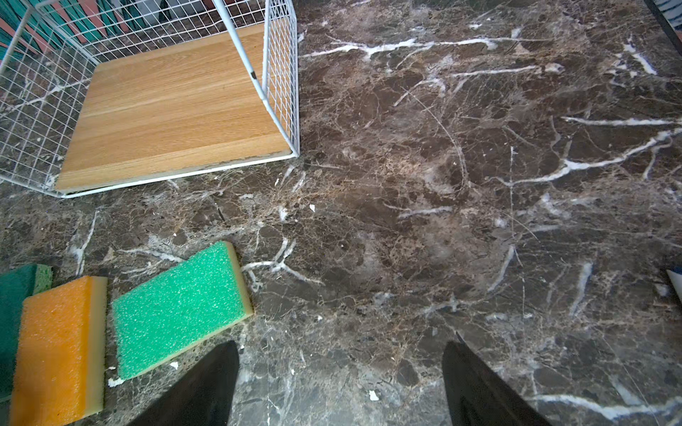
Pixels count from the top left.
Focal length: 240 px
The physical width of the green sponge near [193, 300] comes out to 7.1 cm.
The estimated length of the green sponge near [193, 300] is 12.2 cm.
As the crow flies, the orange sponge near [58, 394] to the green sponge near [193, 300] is 14.1 cm.
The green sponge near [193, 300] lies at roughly 21.3 cm from the camera.
